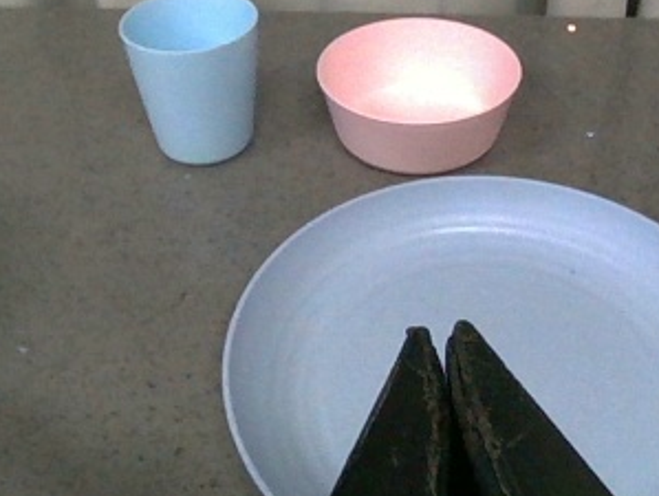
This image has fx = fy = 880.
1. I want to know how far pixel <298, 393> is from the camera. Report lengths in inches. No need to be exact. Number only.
15
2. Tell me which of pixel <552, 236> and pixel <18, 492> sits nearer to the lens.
pixel <18, 492>
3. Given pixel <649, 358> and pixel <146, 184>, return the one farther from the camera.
pixel <146, 184>
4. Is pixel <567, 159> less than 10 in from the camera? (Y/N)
N
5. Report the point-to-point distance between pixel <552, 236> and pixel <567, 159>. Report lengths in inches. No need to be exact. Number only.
4
